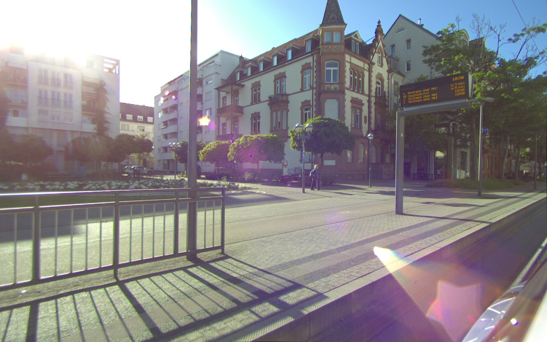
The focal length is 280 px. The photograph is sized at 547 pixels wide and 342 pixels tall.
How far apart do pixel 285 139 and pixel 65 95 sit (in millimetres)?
37029

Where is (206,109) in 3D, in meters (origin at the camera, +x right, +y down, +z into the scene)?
(-11.08, -9.89, 49.78)

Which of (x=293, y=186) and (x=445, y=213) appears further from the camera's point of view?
(x=293, y=186)

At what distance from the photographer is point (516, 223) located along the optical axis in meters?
7.17

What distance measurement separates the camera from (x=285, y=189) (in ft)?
56.4

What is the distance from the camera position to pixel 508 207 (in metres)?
8.61

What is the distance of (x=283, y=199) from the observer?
12.8m

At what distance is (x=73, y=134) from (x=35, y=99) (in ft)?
20.9

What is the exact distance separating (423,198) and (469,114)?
1111 cm

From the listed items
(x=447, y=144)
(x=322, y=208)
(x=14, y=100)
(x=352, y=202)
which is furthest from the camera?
(x=14, y=100)

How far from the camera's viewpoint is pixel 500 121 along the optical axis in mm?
22185

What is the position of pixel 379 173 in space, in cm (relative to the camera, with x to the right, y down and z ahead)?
(1253, 66, 3220)

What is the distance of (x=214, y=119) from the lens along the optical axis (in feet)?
155

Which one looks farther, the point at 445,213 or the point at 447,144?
the point at 447,144

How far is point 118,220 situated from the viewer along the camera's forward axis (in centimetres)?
779

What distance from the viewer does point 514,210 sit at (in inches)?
315

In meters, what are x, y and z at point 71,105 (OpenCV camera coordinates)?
(-29.70, -8.90, 42.32)

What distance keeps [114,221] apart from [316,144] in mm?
15424

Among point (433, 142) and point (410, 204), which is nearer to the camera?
point (410, 204)

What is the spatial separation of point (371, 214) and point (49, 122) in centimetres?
4822

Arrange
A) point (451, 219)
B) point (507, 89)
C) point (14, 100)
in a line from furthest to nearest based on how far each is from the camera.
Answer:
point (14, 100) > point (507, 89) > point (451, 219)

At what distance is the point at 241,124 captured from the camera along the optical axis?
4101 centimetres

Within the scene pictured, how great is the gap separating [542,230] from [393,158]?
114ft
